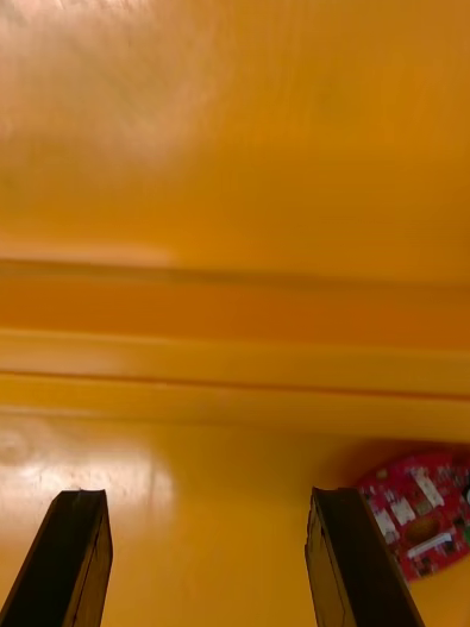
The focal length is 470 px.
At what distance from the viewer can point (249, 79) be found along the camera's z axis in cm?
17.9

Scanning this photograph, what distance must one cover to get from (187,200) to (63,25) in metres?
0.082

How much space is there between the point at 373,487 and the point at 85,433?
0.141 meters

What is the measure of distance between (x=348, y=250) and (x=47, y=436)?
0.168m

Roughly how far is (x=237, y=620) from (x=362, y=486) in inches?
4.65

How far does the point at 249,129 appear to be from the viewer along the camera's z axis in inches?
7.28

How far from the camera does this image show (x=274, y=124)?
0.607 feet

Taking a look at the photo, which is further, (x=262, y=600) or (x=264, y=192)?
(x=262, y=600)

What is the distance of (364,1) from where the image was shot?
17.1cm

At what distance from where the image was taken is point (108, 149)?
0.185m

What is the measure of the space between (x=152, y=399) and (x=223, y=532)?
0.135 meters

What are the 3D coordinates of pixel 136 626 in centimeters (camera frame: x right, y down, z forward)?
(-5.7, 17.8, 27.4)

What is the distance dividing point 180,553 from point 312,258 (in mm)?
173

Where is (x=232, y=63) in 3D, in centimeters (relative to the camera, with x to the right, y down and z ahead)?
(-0.1, -9.8, 17.6)

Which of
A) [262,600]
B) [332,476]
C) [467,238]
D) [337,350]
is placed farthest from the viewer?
[262,600]

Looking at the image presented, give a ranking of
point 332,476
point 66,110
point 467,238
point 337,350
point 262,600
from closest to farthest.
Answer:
1. point 337,350
2. point 66,110
3. point 467,238
4. point 332,476
5. point 262,600

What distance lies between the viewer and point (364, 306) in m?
0.184

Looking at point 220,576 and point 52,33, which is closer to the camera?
point 52,33

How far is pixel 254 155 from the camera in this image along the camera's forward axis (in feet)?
0.619

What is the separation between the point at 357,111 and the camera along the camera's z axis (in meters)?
0.185

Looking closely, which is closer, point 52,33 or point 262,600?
point 52,33

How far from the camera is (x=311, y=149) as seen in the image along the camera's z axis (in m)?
0.189

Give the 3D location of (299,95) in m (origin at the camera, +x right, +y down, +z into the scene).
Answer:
(0.026, -0.087, 0.182)
